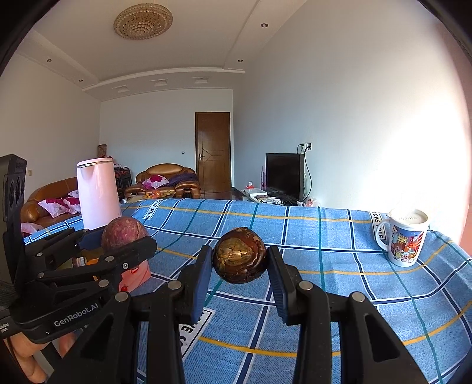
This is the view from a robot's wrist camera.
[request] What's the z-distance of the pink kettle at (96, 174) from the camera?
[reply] 14.5 inches
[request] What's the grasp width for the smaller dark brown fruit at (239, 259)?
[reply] 1.4 inches
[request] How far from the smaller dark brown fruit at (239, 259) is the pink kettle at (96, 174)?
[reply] 18.6 inches
